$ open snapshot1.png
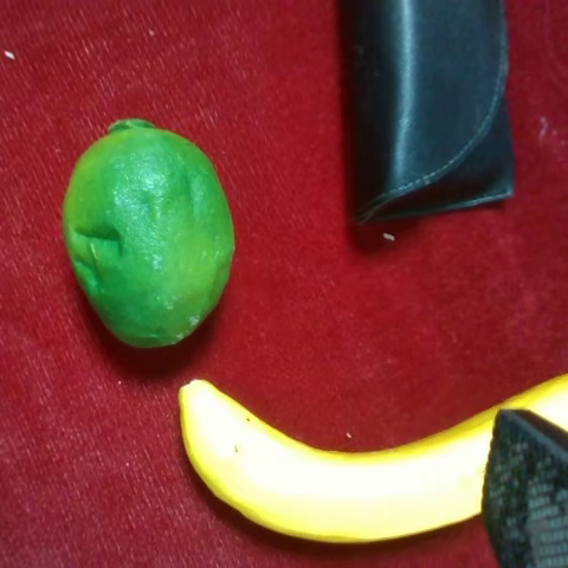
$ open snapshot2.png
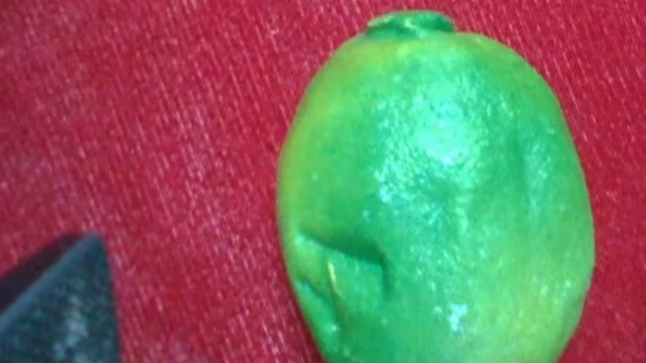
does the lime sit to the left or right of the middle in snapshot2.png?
right

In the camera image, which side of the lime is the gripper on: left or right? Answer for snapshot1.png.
right

